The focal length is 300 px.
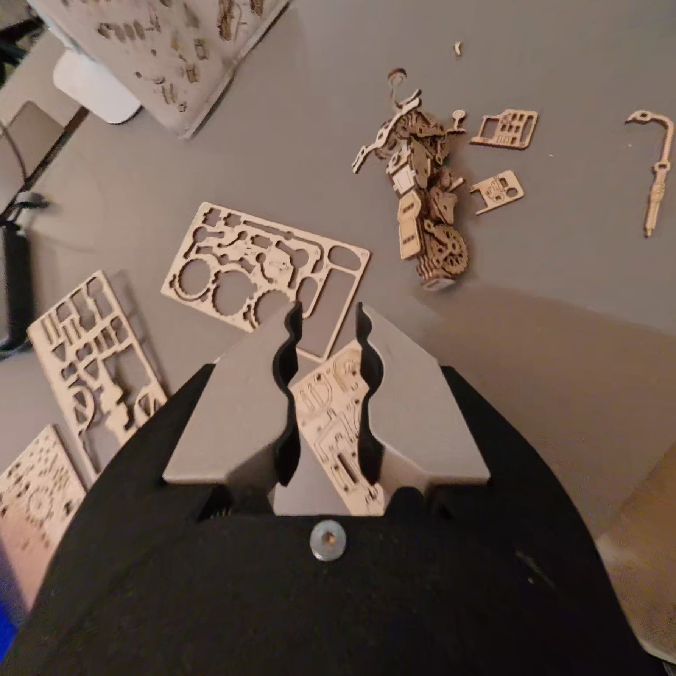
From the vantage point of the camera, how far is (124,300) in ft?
0.911

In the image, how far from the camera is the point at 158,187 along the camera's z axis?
0.954ft

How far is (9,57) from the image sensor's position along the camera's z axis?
1.481m

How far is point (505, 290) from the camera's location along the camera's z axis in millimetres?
201

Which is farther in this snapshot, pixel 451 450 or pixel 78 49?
pixel 78 49

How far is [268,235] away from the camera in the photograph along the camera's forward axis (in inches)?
9.83

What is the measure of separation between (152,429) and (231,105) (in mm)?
329

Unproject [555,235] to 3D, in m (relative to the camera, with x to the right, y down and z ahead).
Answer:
(0.141, -0.067, 0.199)

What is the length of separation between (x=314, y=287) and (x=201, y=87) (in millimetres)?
224

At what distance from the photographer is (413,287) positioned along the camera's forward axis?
0.216 m

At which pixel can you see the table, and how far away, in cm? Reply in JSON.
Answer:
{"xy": [482, 28], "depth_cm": 23.4}

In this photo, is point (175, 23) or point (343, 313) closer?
point (343, 313)

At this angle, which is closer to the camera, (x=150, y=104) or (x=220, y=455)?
(x=220, y=455)

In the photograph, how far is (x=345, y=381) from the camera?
0.214 meters

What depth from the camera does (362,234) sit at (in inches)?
9.12

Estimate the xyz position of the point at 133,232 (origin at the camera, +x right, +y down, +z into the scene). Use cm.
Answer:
(-19.7, -10.2, 28.9)

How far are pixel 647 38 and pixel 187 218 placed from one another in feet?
1.196

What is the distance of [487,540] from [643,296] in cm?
21.1
